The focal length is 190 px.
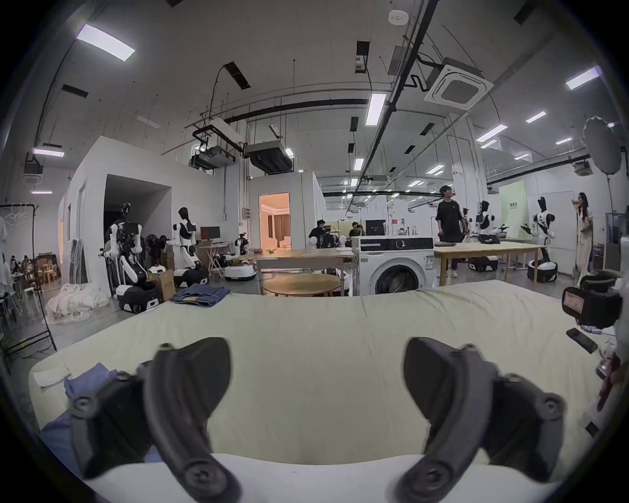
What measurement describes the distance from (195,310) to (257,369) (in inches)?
19.44

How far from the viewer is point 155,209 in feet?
12.266

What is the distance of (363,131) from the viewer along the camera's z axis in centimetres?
666.3

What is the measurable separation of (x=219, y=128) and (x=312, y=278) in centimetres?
386.9

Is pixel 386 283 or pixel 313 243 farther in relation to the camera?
pixel 313 243

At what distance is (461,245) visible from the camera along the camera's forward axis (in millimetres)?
1470

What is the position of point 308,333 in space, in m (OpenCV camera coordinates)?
(-0.020, 0.259, 0.559)

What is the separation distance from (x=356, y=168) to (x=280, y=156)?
3.414m

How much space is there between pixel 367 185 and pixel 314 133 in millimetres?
3385

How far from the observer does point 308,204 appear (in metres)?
6.223

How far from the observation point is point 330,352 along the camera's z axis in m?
0.444

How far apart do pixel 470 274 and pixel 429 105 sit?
18.313 ft

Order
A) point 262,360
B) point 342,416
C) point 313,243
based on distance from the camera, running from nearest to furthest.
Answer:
point 342,416, point 262,360, point 313,243

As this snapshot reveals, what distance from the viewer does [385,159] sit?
8.250m

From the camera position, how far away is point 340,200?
26.634ft

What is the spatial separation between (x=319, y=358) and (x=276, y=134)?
8131 mm

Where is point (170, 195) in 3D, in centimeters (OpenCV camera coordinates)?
(-367.7, -145.7, 369.3)

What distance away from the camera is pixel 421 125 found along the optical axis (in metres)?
5.673

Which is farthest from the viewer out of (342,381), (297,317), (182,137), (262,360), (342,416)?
(182,137)

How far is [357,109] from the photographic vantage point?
16.982 ft

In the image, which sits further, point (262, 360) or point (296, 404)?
point (262, 360)

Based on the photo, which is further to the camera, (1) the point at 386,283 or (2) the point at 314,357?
(1) the point at 386,283

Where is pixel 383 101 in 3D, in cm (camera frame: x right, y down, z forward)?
(130.9, -289.2, 265.4)
